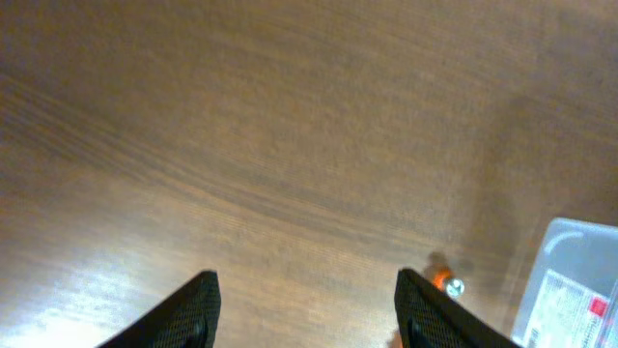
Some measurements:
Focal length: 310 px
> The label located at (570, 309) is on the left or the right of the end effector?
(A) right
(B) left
A
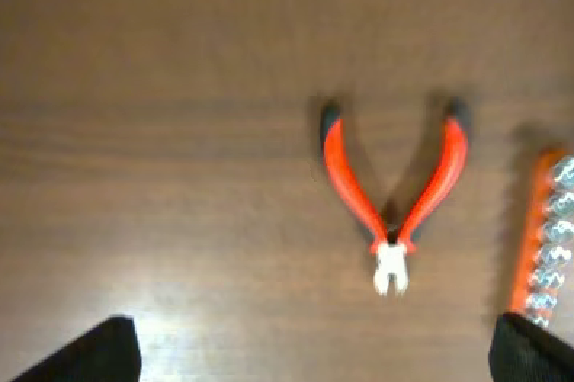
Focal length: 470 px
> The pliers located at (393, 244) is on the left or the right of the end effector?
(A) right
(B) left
A
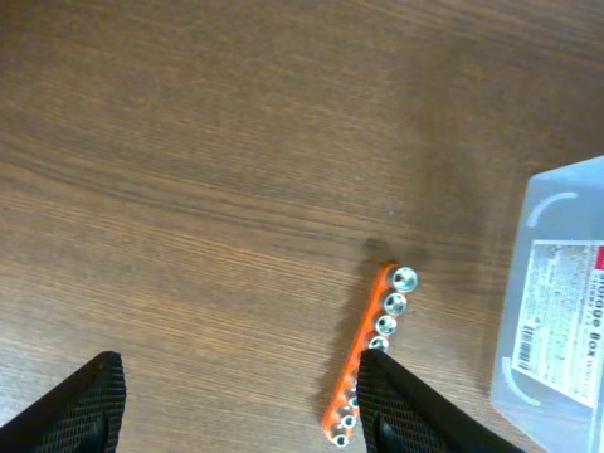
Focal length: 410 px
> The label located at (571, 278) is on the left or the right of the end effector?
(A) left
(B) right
B
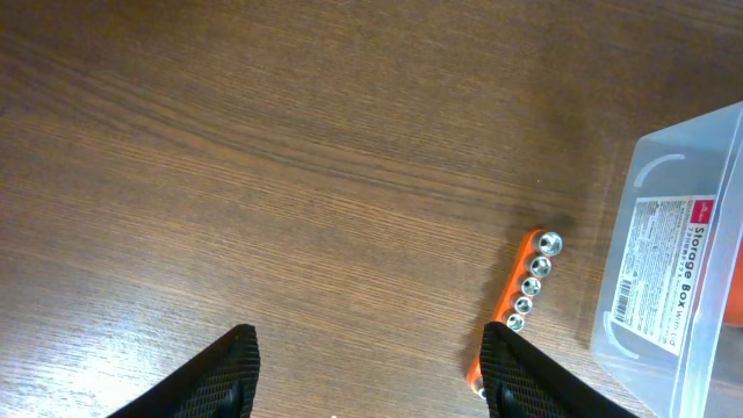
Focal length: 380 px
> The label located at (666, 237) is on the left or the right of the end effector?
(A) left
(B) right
B
